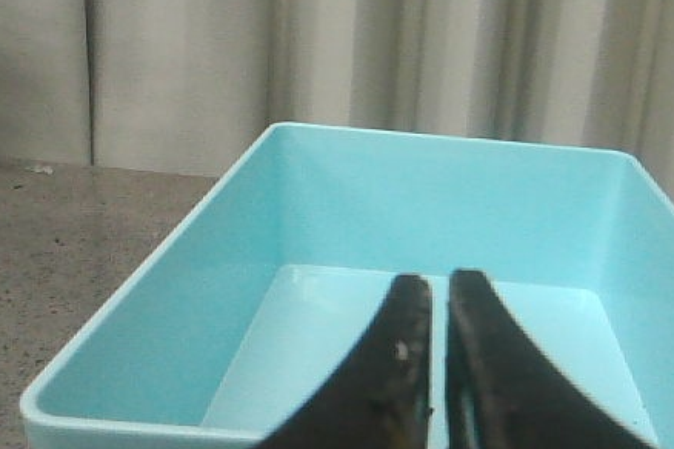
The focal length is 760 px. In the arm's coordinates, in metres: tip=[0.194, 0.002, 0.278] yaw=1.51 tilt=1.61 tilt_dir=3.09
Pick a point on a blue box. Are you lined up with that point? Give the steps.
Blue box: at (453, 209)
Spot straight below the gripper: below the image
Error right in the image ≈ 0.035 m
Error up in the image ≈ 0.367 m
Image right, in the arm's axes = (cos(yaw), sin(yaw)) = (cos(1.51), sin(1.51)) = (0.061, 0.998)
Image up, in the arm's axes = (-sin(yaw), cos(yaw)) = (-0.998, 0.061)
Move = error right × image right + error up × image up = 0.035 × (0.061, 0.998) + 0.367 × (-0.998, 0.061) = (-0.364, 0.057) m
Goal = tip + move = (0.194, 0.002) + (-0.364, 0.057) = (-0.170, 0.059) m
Length of the move = √((-0.364)² + 0.057²) = 0.368 m
Lined up (within 0.02 m)? 0.368 ≥ 0.02, so no
